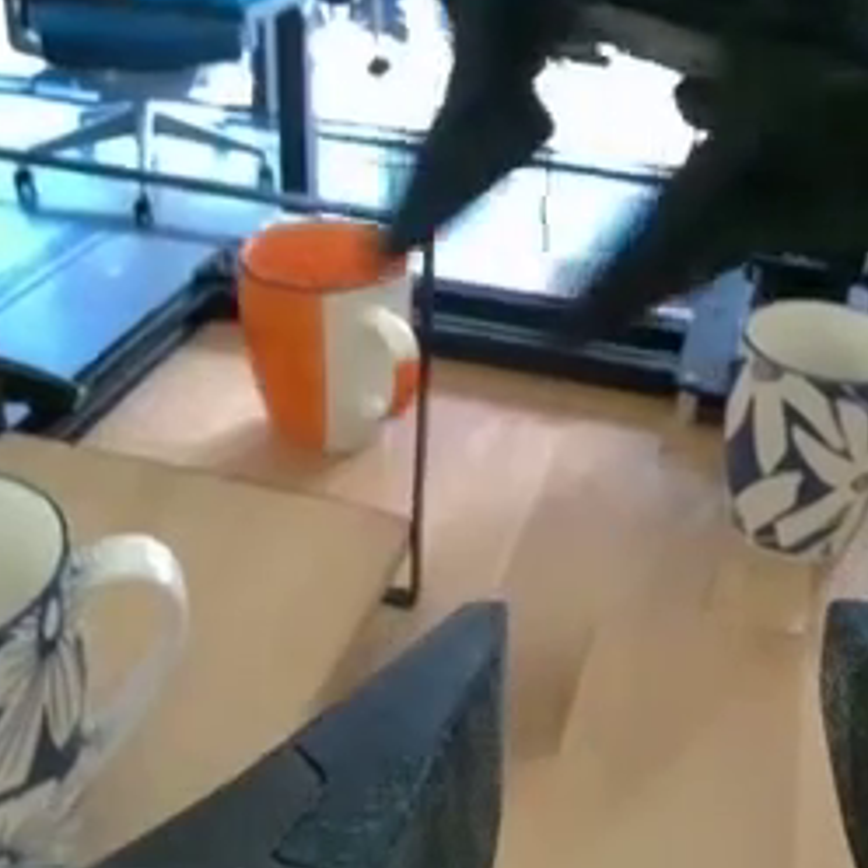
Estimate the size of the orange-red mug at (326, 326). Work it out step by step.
Physical size ≈ 11.9 cm
Endpoints: (310, 219), (346, 451)
Apparent size = √((346 - 310)² + (451 - 219)²) = 235 px
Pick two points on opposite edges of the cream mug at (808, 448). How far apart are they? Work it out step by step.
Physical size ≈ 12.5 cm
Endpoints: (785, 554), (841, 305)
Apparent size = √((841 - 785)² + (554 - 305)²) = 255 px
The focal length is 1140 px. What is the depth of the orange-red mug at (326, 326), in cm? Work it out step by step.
Depth = focal length · physical size / apparent size = 1140 · 11.9 / 235 = 57.7 cm
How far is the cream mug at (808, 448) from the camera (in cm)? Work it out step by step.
Depth = focal length · physical size / apparent size = 1140 · 12.5 / 255 = 55.9 cm
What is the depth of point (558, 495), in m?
0.59
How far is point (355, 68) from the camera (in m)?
2.84
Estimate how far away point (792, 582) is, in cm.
54.7
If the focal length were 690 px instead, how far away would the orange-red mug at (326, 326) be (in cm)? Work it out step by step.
Depth = focal length · physical size / apparent size = 690 · 11.9 / 235 = 34.9 cm
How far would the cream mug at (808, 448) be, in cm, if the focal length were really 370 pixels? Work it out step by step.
Depth = focal length · physical size / apparent size = 370 · 12.5 / 255 = 18.1 cm
